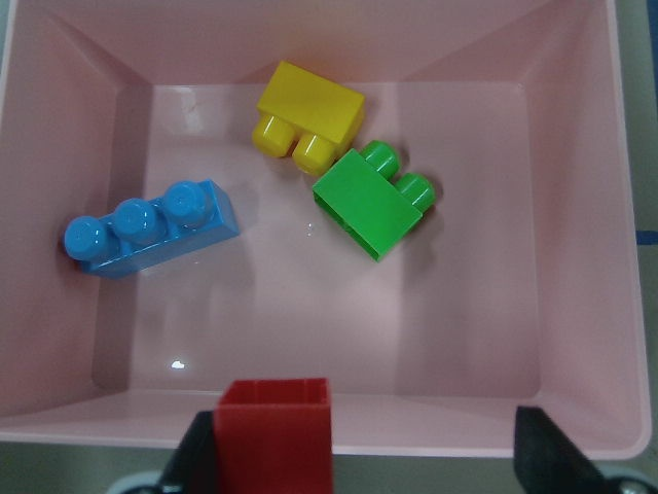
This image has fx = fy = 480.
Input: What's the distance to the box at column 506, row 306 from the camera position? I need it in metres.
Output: 0.320 metres or so.
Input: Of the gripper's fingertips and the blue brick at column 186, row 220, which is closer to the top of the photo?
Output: The blue brick at column 186, row 220 is closer to the top edge than the gripper's fingertips.
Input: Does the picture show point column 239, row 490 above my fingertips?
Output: No.
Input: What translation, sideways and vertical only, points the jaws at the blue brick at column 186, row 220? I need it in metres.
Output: The offset is 0.097 metres to the left and 0.059 metres up.
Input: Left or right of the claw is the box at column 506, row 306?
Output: Right, no doubt.
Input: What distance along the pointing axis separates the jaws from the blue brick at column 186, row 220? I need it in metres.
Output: The blue brick at column 186, row 220 is 0.129 metres ahead.
